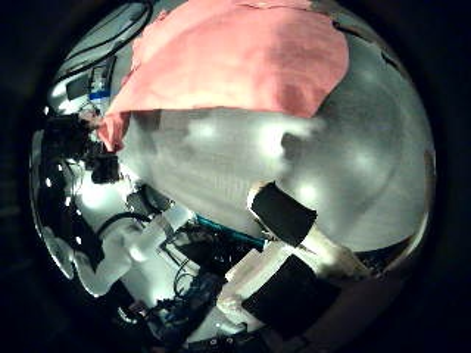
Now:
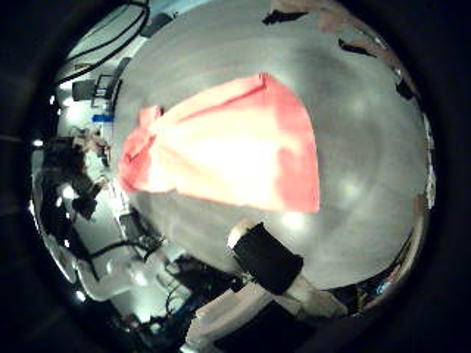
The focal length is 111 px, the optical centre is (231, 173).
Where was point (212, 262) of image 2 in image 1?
[225, 219]
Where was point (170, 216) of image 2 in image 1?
[167, 160]
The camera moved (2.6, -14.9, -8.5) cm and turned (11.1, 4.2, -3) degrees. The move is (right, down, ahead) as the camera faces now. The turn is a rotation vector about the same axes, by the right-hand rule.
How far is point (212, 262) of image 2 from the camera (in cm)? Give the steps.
Match in image 1: (225, 219)
Lens distortion: too large to triangulate
Estimated depth ≈ 31.4 cm
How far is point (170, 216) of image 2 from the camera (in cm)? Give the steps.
Match in image 1: (167, 160)
Lens distortion: too large to triangulate
Estimated depth ≈ 35.5 cm
